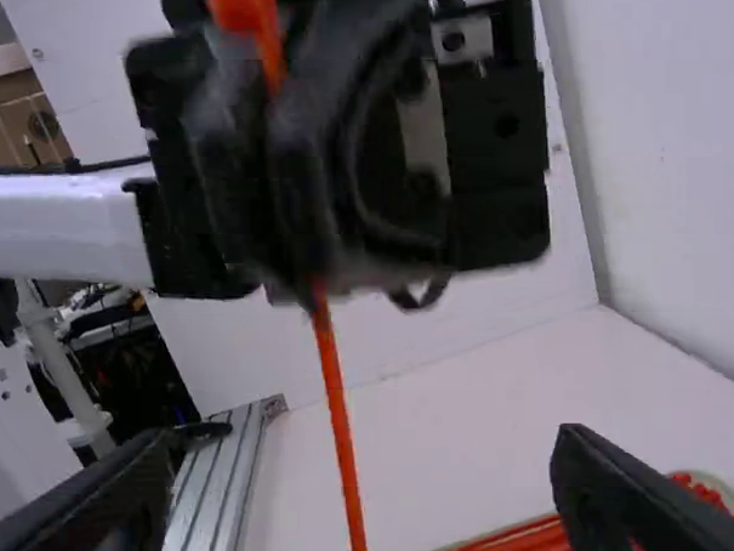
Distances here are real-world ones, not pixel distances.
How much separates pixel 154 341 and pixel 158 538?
1843mm

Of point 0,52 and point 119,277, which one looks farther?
point 0,52

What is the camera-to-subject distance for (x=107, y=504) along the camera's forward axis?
2.81 inches

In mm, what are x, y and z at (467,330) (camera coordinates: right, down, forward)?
(185, 102, 877)

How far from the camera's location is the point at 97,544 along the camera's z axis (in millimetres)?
70

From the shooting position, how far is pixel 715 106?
535 mm

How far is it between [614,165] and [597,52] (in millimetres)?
170

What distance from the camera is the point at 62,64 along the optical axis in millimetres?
709

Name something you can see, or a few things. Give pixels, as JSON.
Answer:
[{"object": "strap", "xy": [336, 393]}]

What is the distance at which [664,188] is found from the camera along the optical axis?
0.656 meters

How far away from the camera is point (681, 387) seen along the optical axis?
2.048 ft

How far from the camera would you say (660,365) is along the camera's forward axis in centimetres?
67.8

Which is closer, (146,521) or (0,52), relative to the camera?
(146,521)

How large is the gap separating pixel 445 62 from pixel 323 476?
0.651 metres

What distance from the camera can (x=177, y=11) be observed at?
191mm

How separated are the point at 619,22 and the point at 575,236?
0.349 metres

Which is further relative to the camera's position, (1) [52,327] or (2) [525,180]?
(1) [52,327]

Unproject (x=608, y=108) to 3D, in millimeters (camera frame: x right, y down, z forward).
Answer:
(365, -252, 718)
